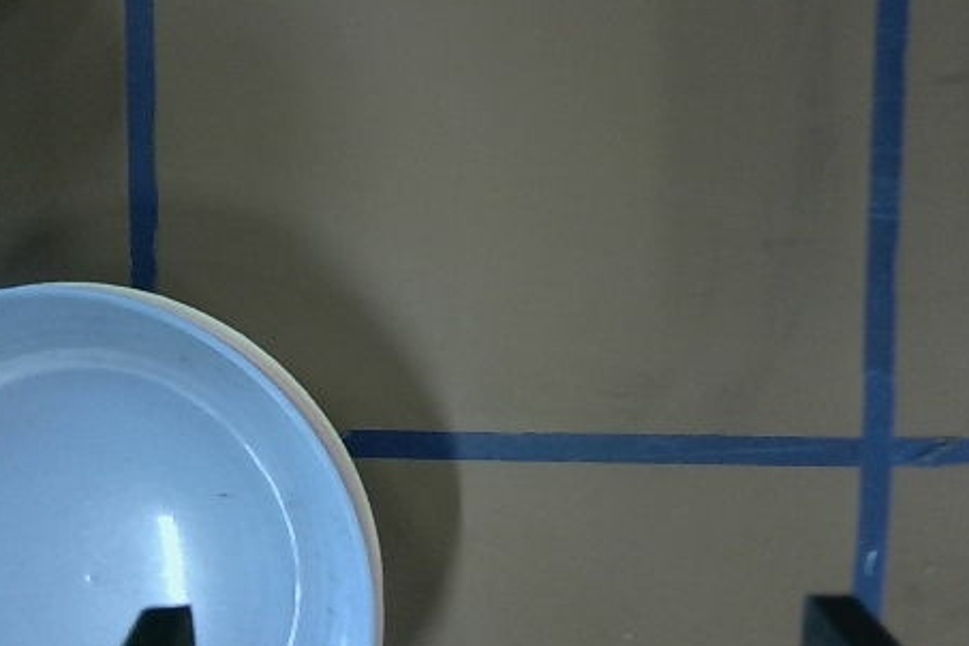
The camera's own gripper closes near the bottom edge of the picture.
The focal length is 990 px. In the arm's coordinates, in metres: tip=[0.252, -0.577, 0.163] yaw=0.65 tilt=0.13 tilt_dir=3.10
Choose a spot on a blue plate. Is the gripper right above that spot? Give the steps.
Blue plate: pixel (41, 463)
Where the gripper would land: (511, 422)
Gap right in the picture ≈ -0.160 m
Gap up in the picture ≈ -0.011 m
Picture right, in the arm's axes = (cos(yaw), sin(yaw)) = (cos(0.65), sin(0.65)) = (0.796, 0.605)
Picture up, in the arm's axes = (-sin(yaw), cos(yaw)) = (-0.605, 0.796)
Move = gap right * picture right + gap up * picture up = -0.160 * (0.796, 0.605) + (-0.011) * (-0.605, 0.796) = (-0.121, -0.106) m
New position = tip + move = (0.252, -0.577) + (-0.121, -0.106) = (0.131, -0.683) m
Length of the move = sqrt((-0.121)^2 + (-0.106)^2) = 0.161 m
Lined up (within 0.02 m)? 0.161 >= 0.02, so no
